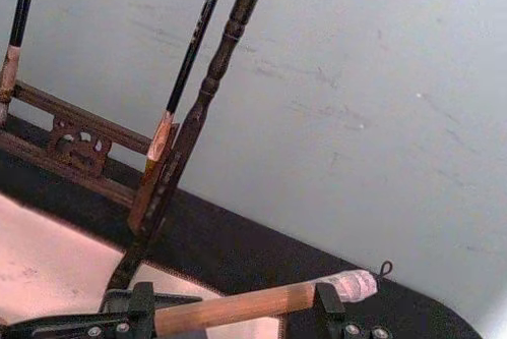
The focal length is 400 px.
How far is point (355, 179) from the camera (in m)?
0.454
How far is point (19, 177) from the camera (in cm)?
37.1
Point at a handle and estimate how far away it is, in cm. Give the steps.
Location: (234, 308)
Edges: (235, 295), (239, 321)
Apparent size = √((239 − 235)² + (321 − 295)²) = 26 px
Real size ≈ 1.3 cm
Depth = focal length × real size ÷ apparent size = 400 × 1.3 ÷ 26 = 20.0 cm
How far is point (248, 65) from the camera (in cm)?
42.9
